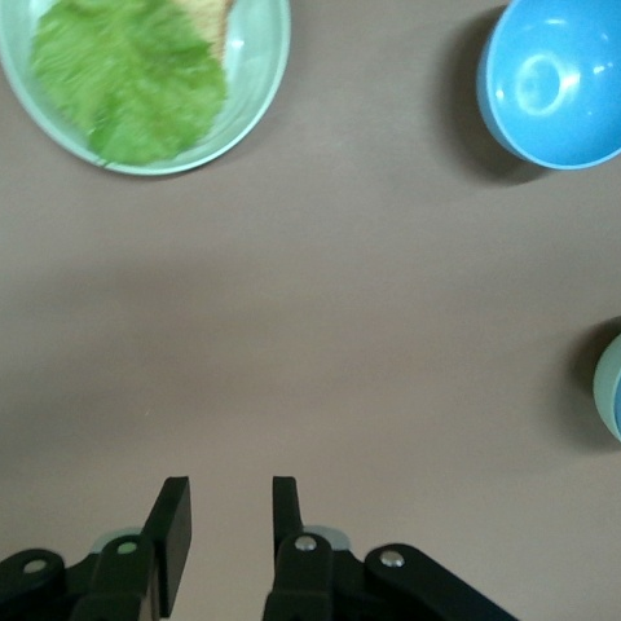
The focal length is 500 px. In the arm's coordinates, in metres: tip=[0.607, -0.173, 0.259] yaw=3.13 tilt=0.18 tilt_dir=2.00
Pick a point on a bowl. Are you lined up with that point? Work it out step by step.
Bowl: at (573, 71)
Going straight down, the gripper lands at: (226, 313)
Error right in the picture ≈ 0.271 m
Error up in the picture ≈ 0.185 m
Picture right, in the arm's axes = (cos(yaw), sin(yaw)) = (cos(3.13), sin(3.13)) = (-1.000, 0.012)
Picture up, in the arm's axes = (-sin(yaw), cos(yaw)) = (-0.012, -1.000)
Move = error right × picture right + error up × picture up = 0.271 × (-1.000, 0.012) + 0.185 × (-0.012, -1.000) = (-0.273, -0.182) m
Target = tip + move = (0.607, -0.173) + (-0.273, -0.182) = (0.334, -0.355) m
Length of the move = √((-0.273)² + (-0.182)²) = 0.328 m
Lined up (within 0.02 m)? 0.328 ≥ 0.02, so no
